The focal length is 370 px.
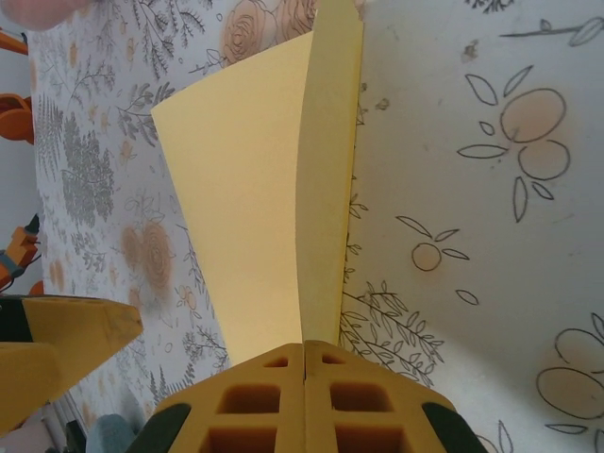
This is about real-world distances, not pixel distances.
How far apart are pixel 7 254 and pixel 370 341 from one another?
0.607 metres

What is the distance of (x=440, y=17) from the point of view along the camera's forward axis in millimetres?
94

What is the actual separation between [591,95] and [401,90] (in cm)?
4.4

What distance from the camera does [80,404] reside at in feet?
1.373

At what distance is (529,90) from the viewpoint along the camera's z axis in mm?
81

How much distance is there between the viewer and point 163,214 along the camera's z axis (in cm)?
21.8

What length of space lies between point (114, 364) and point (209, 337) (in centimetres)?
17.5

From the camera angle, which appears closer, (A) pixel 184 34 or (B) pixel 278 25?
(B) pixel 278 25

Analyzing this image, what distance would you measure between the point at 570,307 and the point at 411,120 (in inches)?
2.31

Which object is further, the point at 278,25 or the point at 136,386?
the point at 136,386

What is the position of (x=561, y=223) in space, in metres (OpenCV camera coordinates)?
(0.056, -0.001, 0.079)

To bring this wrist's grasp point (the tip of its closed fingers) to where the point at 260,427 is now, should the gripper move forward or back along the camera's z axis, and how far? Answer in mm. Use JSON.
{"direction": "back", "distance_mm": 35}

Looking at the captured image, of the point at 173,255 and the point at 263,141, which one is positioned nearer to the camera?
the point at 263,141

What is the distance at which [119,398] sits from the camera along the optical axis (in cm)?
31.3

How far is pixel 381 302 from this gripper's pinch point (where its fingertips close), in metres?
0.033

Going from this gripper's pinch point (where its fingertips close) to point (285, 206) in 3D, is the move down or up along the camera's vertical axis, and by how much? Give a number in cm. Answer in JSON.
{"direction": "up", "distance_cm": 4.0}

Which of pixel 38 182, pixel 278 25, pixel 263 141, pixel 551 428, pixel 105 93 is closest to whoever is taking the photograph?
pixel 551 428

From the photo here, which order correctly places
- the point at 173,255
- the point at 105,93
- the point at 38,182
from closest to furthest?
the point at 173,255 < the point at 105,93 < the point at 38,182

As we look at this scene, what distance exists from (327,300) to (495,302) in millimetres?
47

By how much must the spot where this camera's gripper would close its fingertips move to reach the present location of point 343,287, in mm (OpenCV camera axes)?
(13, -14, 31)

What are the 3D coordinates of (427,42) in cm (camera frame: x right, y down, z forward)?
(3.3, -4.8, 9.7)

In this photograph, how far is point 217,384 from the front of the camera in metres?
0.070

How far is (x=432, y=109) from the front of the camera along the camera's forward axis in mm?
97

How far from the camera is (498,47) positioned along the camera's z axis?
85 mm

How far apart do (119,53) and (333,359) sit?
253 mm

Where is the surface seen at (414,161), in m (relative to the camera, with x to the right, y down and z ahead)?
(0.031, -0.018, 0.102)

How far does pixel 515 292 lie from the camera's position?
0.087 m
